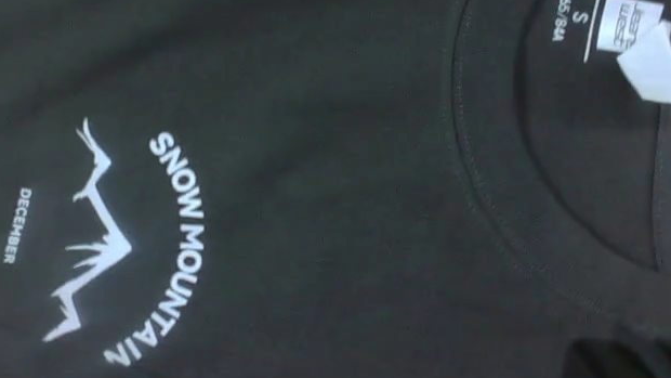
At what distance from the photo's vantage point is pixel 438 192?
36.5 centimetres

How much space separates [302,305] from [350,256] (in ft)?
0.08

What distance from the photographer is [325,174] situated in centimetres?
36.8

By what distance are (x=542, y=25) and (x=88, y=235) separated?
18.9 centimetres

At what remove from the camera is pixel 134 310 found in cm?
36.4

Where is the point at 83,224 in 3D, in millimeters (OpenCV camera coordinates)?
(-96, 14, 370)

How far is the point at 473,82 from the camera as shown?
36.9 cm

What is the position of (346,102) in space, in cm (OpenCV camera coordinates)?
(0.4, -3.3, 37.1)

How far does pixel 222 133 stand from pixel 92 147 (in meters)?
0.05

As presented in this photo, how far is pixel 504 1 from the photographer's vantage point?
1.219 ft

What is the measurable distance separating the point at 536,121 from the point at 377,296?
3.43 inches

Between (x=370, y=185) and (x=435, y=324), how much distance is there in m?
0.06

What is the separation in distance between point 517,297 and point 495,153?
0.05 m

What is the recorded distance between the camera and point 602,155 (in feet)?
1.19

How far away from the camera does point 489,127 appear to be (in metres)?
0.37

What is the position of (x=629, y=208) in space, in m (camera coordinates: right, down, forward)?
(0.105, 0.007, 0.360)

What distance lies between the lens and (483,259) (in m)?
0.36

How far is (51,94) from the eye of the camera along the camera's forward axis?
377 mm
